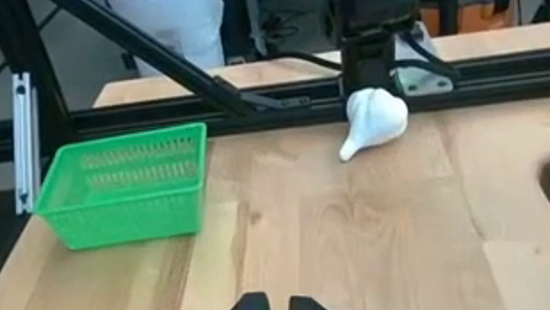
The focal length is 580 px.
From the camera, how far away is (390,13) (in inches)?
22.15

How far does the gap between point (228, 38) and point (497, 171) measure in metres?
2.315

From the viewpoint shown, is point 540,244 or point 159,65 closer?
point 540,244

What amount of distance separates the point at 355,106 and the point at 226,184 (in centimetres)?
14.6

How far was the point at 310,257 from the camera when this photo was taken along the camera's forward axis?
470 mm

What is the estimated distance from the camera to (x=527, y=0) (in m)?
2.279

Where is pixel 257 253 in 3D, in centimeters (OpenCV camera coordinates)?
(-1.6, 8.4, 48.1)

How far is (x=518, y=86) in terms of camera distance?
0.623m

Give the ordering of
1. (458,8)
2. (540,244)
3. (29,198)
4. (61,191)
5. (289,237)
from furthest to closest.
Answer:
(458,8)
(29,198)
(61,191)
(289,237)
(540,244)

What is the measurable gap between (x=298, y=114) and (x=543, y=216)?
272 millimetres

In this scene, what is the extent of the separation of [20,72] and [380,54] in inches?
15.04

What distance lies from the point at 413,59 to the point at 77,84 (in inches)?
95.40

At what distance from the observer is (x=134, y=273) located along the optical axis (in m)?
0.483

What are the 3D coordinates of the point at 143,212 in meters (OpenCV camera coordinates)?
(-0.115, 0.051, 0.493)

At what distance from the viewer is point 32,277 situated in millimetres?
496

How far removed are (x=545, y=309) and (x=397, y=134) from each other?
0.235 meters

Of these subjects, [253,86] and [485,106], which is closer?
[485,106]

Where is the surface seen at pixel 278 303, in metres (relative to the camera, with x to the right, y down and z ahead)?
(0.002, 0.113, 0.430)

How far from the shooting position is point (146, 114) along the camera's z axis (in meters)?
0.688

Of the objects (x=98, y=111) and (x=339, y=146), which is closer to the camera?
(x=339, y=146)

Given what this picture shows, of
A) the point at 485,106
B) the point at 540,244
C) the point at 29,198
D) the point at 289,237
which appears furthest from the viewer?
the point at 485,106

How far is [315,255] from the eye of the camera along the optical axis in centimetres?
46.9

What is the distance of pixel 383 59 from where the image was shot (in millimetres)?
611
